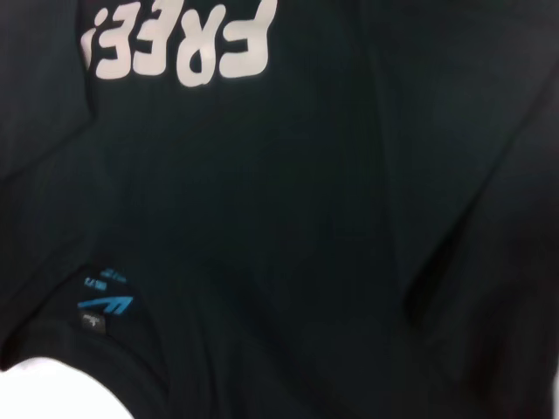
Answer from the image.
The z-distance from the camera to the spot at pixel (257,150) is 28 cm.
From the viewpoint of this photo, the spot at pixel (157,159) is 32 cm away.
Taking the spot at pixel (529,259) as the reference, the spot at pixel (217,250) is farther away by 9 cm.
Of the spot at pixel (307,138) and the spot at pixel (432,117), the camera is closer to the spot at pixel (432,117).
